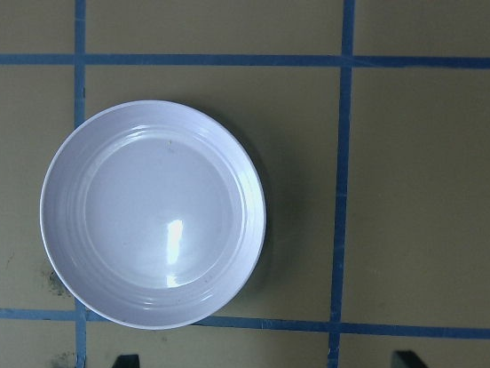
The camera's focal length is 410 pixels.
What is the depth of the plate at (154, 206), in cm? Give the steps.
Real span ≈ 20.0 cm
Edges: (153, 100), (153, 328)
Apparent span = 328 - 100 = 228 px
Depth = focal length × real span / apparent span = 410 × 20.0 / 228 = 36.0 cm
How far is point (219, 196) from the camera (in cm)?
37.6
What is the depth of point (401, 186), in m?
0.37
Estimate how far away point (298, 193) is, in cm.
37.3
